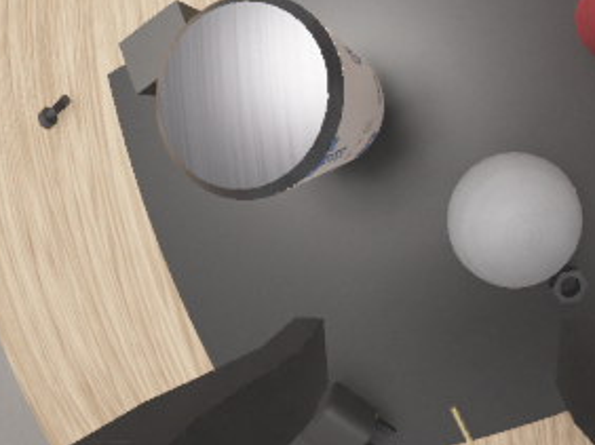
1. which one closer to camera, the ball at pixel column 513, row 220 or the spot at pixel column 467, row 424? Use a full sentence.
Comparing how far the ball at pixel column 513, row 220 and the spot at pixel column 467, row 424 are from the camera, the nearer is the ball at pixel column 513, row 220.
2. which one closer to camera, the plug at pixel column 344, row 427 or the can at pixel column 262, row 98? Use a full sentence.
Comparing how far the plug at pixel column 344, row 427 and the can at pixel column 262, row 98 are from the camera, the nearer is the can.
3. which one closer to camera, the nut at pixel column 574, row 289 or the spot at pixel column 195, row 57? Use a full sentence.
Comparing how far the nut at pixel column 574, row 289 and the spot at pixel column 195, row 57 are from the camera, the nearer is the spot at pixel column 195, row 57.
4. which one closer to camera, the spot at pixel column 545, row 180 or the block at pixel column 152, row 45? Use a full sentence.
Comparing how far the spot at pixel column 545, row 180 and the block at pixel column 152, row 45 are from the camera, the nearer is the spot at pixel column 545, row 180.
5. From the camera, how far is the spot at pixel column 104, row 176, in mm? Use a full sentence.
The z-distance from the camera to the spot at pixel column 104, row 176 is 306 millimeters.
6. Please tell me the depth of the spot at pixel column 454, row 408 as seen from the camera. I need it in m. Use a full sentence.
From the lens, the spot at pixel column 454, row 408 is about 0.267 meters away.
